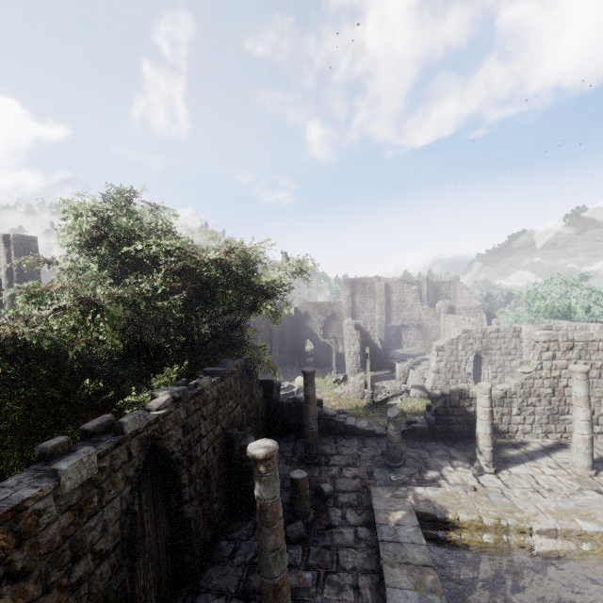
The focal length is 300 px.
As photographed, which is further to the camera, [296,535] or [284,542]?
[296,535]

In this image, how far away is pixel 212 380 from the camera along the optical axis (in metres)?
9.58

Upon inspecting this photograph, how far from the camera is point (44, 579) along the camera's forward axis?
4.02 metres

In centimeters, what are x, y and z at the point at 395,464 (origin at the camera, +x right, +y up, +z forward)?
(379, -661, 1220)

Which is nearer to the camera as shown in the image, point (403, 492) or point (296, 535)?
point (296, 535)

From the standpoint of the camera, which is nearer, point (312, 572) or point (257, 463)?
point (257, 463)

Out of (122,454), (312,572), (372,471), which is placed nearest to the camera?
(122,454)

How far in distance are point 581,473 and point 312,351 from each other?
51.9 metres

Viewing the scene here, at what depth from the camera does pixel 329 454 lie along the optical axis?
13.5 m

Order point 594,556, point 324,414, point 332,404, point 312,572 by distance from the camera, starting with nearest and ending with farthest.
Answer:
point 312,572 < point 594,556 < point 324,414 < point 332,404

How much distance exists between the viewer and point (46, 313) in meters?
13.0

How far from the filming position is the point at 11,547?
365 centimetres

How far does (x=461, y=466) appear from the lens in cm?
1212

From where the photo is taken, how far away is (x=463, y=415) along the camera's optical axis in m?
14.3

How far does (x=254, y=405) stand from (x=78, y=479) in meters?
8.84

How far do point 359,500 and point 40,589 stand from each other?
8946mm

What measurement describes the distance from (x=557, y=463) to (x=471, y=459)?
10.3ft

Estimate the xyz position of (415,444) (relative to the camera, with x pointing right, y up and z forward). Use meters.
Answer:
(5.31, -6.68, 14.10)

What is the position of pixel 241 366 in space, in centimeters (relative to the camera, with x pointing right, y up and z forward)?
(-231, -252, 1162)

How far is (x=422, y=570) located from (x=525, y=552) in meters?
3.56

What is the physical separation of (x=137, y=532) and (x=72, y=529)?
216 cm

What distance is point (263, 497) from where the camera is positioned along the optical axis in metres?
5.84

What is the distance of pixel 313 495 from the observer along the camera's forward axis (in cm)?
1080
